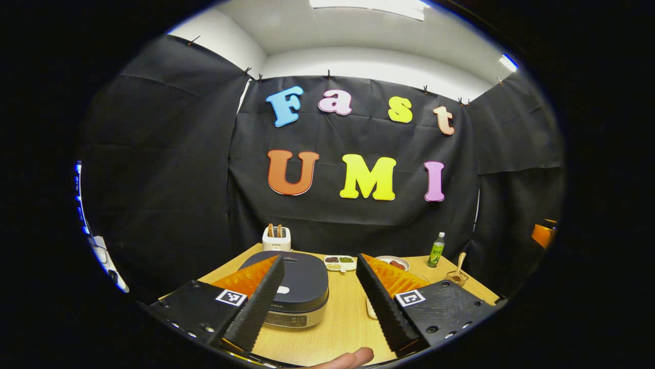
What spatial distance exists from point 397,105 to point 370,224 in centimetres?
88.1

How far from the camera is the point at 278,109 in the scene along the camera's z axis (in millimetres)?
922

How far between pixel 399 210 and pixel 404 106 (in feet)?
2.552

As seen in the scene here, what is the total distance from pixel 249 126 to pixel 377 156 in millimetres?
820

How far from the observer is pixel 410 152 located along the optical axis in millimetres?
880

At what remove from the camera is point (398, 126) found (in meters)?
0.883

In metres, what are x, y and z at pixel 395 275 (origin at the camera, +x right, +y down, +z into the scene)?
(0.052, 0.076, 0.096)

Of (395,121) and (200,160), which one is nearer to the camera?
(200,160)

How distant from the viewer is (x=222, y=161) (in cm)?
84.3

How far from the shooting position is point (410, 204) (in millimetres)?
857

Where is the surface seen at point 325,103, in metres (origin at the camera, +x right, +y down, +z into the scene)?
(-0.001, -0.584, 0.914)

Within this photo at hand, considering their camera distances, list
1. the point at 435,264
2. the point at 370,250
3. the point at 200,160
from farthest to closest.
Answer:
the point at 370,250 → the point at 200,160 → the point at 435,264

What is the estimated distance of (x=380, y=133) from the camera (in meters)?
0.887

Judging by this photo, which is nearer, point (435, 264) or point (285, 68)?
point (435, 264)

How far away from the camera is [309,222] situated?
878mm

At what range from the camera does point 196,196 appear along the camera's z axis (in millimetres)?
681

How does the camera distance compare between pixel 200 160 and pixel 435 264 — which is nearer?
pixel 435 264

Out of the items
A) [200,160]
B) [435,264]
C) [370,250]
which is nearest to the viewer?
[435,264]

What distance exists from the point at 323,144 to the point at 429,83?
1.116 m

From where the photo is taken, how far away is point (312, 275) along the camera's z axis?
12.24 inches

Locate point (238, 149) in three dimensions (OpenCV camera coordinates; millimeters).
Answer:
(-550, -251, 902)

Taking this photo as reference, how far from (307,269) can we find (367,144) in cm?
79.2

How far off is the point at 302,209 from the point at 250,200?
31.7 centimetres
